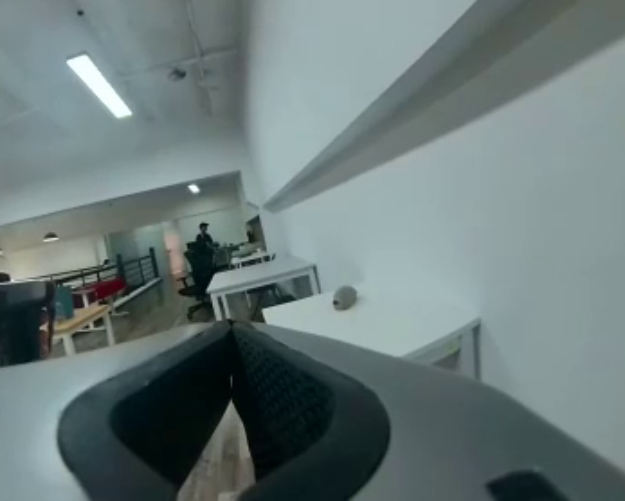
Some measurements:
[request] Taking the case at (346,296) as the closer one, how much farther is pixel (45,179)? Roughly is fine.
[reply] 1.7 metres
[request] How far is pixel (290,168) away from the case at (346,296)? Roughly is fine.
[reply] 1.1 metres
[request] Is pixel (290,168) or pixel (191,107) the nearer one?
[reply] pixel (290,168)
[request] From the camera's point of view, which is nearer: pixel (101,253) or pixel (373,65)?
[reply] pixel (373,65)
